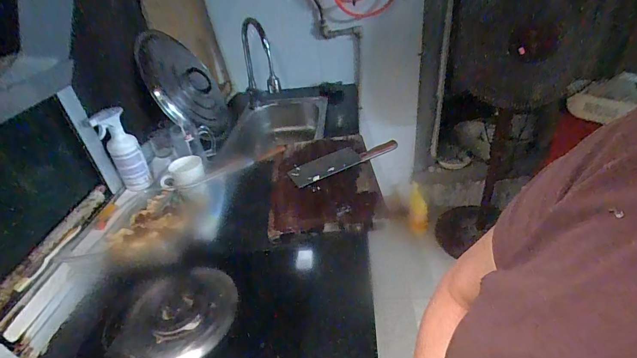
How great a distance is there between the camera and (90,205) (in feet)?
2.69

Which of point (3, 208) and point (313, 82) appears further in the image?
point (313, 82)

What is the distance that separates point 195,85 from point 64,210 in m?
0.51

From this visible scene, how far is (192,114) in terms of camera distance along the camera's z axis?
1.04 metres

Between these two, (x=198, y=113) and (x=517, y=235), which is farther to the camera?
(x=198, y=113)

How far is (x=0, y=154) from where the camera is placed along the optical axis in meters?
0.65

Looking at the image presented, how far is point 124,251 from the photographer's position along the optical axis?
66.6 cm

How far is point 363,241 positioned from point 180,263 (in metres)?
0.38

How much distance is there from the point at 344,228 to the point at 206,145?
20.72 inches

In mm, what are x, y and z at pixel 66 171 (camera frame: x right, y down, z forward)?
(-568, -18, 763)

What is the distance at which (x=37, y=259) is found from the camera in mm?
682

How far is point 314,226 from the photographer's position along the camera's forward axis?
76.1 cm

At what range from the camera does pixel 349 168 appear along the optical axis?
90.2cm

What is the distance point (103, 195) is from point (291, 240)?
0.50m

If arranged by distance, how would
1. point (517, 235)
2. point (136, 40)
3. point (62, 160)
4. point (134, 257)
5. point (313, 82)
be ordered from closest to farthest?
1. point (517, 235)
2. point (134, 257)
3. point (62, 160)
4. point (136, 40)
5. point (313, 82)

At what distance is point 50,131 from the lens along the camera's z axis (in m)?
0.72

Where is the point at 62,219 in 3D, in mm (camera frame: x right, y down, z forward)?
(-569, 89, 752)

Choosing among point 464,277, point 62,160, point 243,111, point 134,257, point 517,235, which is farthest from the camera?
point 243,111

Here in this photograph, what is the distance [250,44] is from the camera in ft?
3.76

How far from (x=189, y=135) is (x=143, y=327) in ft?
1.78

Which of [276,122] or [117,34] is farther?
[276,122]

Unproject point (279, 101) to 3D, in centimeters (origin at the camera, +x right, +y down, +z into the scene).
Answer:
(-15.0, -29.8, 129.6)

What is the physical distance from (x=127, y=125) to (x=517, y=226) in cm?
94.0
